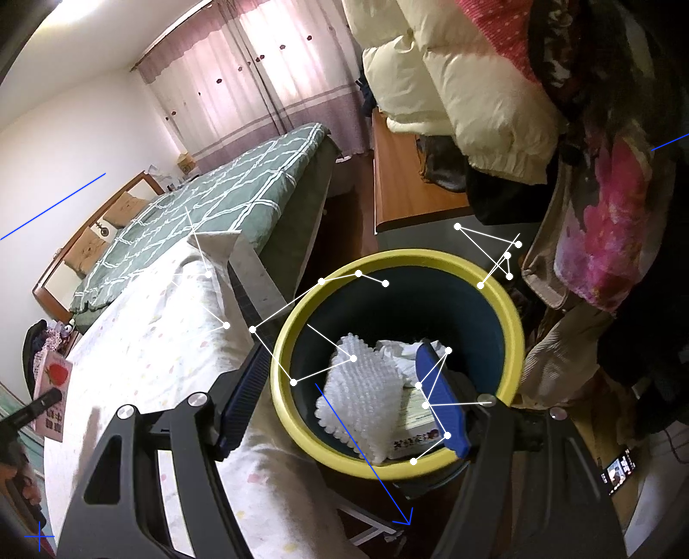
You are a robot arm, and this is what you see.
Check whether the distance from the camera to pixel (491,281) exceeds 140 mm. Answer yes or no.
yes

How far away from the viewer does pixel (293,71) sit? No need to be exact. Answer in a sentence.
The camera sees pixel (293,71) at a depth of 2025 mm.

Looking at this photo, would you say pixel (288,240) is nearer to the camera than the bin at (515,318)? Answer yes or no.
no

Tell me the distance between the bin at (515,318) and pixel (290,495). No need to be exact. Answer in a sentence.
The Euclidean distance from the bin at (515,318) to pixel (290,495) measures 217 mm.

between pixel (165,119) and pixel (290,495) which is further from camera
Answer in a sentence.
Seen from the camera, of pixel (165,119) and pixel (290,495) the further one is pixel (165,119).

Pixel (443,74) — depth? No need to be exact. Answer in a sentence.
The depth of pixel (443,74) is 158 mm.

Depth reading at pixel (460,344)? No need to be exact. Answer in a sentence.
Along the camera's viewing axis, pixel (460,344) is 298 mm out.

